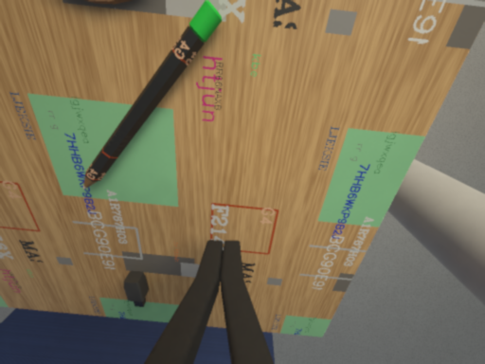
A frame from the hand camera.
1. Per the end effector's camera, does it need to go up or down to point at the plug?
down
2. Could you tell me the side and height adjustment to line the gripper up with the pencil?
0.032 meters to the left / 0.090 meters up
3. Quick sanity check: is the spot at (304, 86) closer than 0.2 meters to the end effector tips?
yes
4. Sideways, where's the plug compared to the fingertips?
0.075 meters to the left
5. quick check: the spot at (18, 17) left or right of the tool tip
left
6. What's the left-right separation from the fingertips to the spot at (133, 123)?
0.047 meters to the left
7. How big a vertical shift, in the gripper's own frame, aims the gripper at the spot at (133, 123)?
0.073 meters up
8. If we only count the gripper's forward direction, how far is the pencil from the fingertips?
0.015 meters
